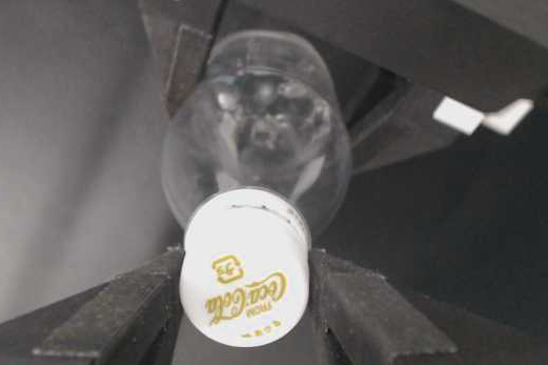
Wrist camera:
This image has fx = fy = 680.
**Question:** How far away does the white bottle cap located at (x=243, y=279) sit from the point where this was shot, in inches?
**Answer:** The white bottle cap located at (x=243, y=279) sits about 5.8 in away.

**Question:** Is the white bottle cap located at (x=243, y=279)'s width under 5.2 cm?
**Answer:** yes

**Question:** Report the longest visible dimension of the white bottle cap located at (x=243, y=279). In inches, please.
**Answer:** I make the white bottle cap located at (x=243, y=279) about 1.5 in.

